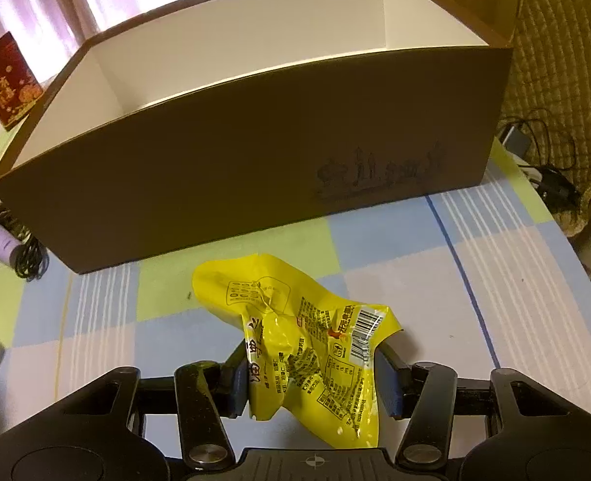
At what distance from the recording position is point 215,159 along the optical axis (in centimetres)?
20.4

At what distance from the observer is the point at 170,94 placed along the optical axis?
1.329 ft

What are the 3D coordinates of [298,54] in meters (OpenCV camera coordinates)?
(0.001, -0.218, 0.390)

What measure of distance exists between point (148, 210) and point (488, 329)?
0.23m

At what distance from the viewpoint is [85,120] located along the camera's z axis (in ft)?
1.03

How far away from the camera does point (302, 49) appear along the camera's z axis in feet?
1.26

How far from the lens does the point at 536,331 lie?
0.596ft

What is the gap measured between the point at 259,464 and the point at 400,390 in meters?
0.05

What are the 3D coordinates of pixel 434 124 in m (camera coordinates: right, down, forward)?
(0.083, -0.071, 0.202)

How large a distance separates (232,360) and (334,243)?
0.481ft

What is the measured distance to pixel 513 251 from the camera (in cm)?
21.5

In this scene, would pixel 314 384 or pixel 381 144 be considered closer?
pixel 314 384

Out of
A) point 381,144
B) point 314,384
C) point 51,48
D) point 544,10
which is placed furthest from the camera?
point 51,48

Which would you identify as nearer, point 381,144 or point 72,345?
point 381,144

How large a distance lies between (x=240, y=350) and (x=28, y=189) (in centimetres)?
18.5

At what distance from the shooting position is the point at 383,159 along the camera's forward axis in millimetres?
222

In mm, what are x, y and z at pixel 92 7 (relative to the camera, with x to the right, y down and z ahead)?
(-828, -949, 1083)

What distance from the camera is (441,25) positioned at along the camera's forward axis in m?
0.23

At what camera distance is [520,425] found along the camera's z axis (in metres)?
0.06

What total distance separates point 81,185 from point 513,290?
0.28 metres

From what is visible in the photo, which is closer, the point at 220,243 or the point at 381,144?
the point at 381,144

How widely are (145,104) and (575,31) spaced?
2.435 feet

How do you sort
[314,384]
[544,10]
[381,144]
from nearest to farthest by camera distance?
[314,384], [381,144], [544,10]
